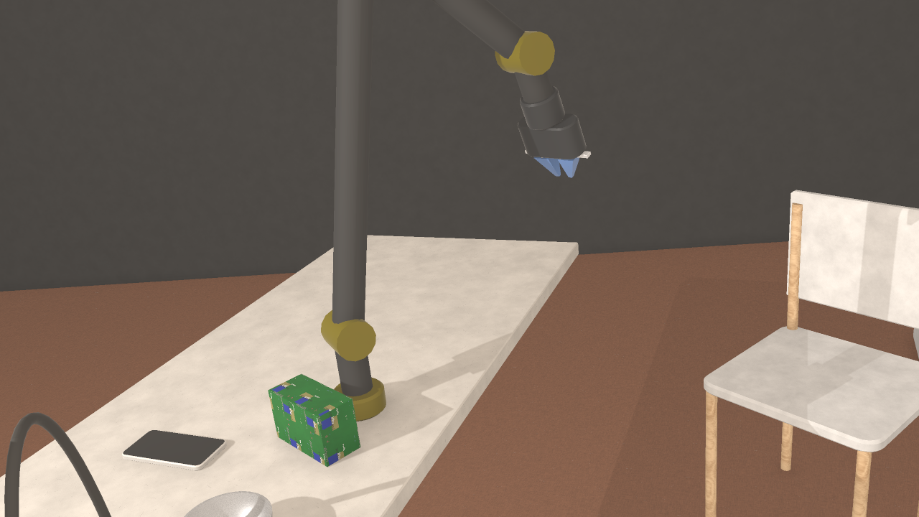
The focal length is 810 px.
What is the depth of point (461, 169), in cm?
409.7
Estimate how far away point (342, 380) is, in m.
1.188
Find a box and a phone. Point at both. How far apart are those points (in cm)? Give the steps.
Box: pixel (314, 418), depth ≈ 106.8 cm
Phone: pixel (174, 449), depth ≈ 115.4 cm
Difference in the image plane ≈ 22.4 cm
Depth difference = 115.4 − 106.8 = 8.6 cm
Distance = √(difference in the image plane² + depth difference²) = √(22.4² + 8.6²) = 24.0 cm
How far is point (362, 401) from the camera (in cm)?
117.9
